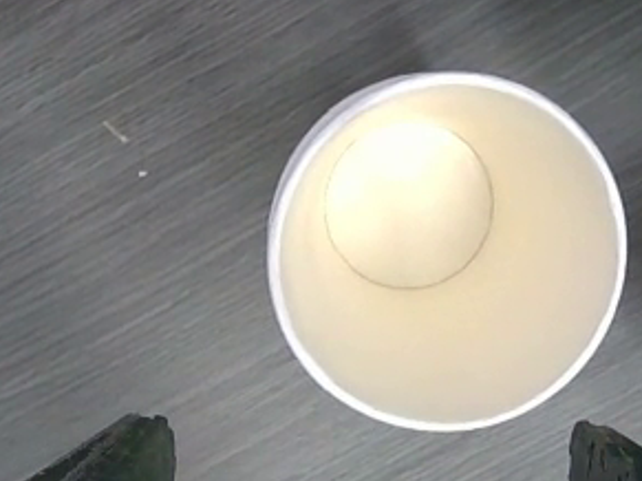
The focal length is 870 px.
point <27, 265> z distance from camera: 34.2 cm
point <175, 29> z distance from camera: 32.7 cm
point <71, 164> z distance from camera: 33.6 cm
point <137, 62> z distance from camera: 32.9 cm
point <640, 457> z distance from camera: 11.3 cm
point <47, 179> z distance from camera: 33.7 cm
